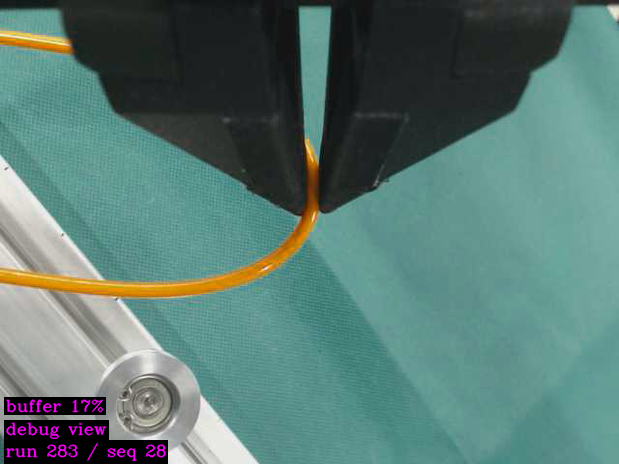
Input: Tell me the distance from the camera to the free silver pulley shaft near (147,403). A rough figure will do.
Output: 19cm.
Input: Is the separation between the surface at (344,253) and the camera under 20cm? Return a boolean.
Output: False
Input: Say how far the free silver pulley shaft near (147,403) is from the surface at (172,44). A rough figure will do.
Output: About 15cm.
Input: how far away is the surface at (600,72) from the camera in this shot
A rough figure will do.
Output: About 36cm.
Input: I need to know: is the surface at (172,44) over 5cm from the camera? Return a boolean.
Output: True
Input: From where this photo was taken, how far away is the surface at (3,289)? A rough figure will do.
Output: It's about 22cm away.
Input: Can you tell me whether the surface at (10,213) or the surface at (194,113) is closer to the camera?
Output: The surface at (194,113) is closer to the camera.
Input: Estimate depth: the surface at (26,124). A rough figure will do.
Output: Roughly 25cm from the viewpoint.
